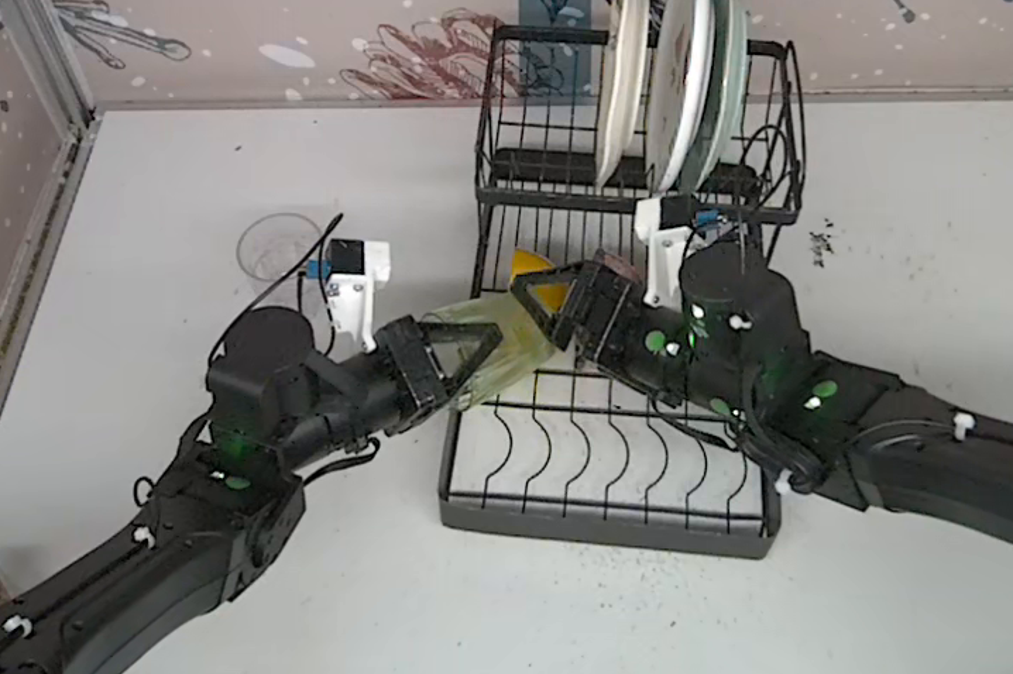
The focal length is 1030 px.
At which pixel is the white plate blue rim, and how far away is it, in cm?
(680, 113), 75.7 cm
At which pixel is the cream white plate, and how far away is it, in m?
(624, 74), 0.764 m
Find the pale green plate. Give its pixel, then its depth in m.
(730, 28), 0.755 m
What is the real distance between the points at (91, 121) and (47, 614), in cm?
87.2
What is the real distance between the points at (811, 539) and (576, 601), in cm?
21.4
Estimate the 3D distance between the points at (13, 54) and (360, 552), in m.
0.690
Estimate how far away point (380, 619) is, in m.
0.850
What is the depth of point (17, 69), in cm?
117.8
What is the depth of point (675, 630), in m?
0.845
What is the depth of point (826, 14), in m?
1.192
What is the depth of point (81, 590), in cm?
51.1
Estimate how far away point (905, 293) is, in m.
1.063
